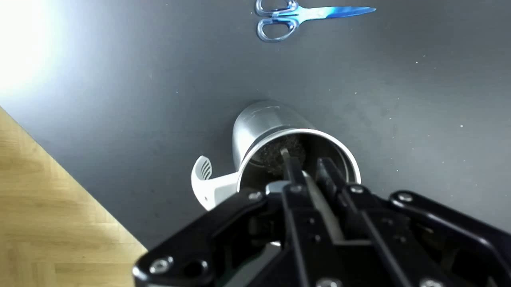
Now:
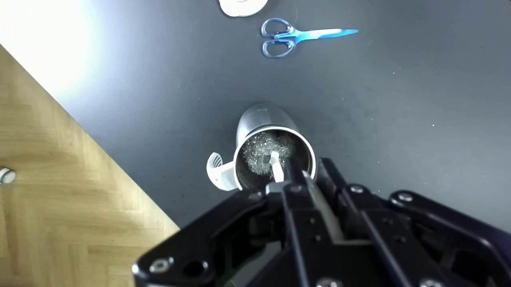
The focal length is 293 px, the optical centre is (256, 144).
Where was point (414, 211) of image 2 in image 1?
on the gripper
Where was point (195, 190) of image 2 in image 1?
[172, 208]
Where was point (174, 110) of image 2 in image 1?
[145, 107]
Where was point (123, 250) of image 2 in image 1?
[95, 267]
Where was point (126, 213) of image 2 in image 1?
[99, 226]
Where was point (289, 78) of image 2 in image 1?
[290, 67]
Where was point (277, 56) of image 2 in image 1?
[275, 38]
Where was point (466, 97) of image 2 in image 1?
[500, 93]
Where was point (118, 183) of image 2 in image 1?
hidden
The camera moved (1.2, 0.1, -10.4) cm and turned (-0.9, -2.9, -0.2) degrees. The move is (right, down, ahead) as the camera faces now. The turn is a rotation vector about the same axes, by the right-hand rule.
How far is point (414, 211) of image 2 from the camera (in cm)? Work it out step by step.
Match in image 1: it moves with the camera, so can't triangulate
Estimated depth ≈ 11.3 cm
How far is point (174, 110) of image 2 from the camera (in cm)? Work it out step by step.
Match in image 1: (145, 107)
Lens distortion: small
Corrected for the turn = (145, 107) rotated by (0.9, 2.9, 0.2) degrees = (162, 103)
Shift in x = 162 − 174 = -12 px
Pixels from centre = 162 − 256 = -94 px
Depth = (focal length × move right − pixels from centre × move ahead) / shift = (293 × 1.2 − (-94) × (-10.4)) / (-12) = (351.6 − 977.6) / (-12) = -626 / (-12) = 52.2 cm
